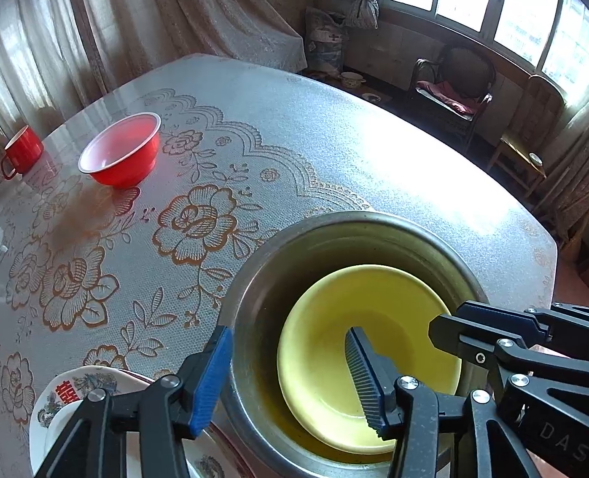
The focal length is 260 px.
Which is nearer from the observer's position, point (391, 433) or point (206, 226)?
point (391, 433)

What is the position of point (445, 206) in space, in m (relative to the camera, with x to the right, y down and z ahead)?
(0.167, -0.039, 0.252)

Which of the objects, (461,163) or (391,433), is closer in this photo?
(391,433)

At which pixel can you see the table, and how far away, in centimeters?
(332, 137), 30.9 centimeters

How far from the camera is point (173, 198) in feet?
0.823

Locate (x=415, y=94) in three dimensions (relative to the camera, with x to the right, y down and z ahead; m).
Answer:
(0.804, -0.984, 1.403)

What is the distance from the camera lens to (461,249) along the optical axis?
0.222 m

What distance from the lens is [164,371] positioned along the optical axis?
0.516 feet

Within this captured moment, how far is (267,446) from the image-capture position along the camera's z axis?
0.094m

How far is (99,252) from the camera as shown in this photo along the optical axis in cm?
21.4

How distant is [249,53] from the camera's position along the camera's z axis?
1.343 metres

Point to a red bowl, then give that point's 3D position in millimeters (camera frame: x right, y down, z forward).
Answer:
(121,150), at (-230, -126, 279)

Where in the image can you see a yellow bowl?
[378,346]

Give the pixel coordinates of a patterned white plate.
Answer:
[79,394]

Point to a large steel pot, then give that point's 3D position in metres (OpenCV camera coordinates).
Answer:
(332, 239), at (0.025, 0.000, 0.170)

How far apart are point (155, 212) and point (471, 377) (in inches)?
11.99

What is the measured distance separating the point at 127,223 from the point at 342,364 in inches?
9.63

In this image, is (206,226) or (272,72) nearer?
(206,226)

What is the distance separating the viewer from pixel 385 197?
0.254 m

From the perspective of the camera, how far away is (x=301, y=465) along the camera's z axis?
90 millimetres

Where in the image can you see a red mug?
[22,150]

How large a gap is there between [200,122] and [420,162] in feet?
1.002

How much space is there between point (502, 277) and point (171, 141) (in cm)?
43.6
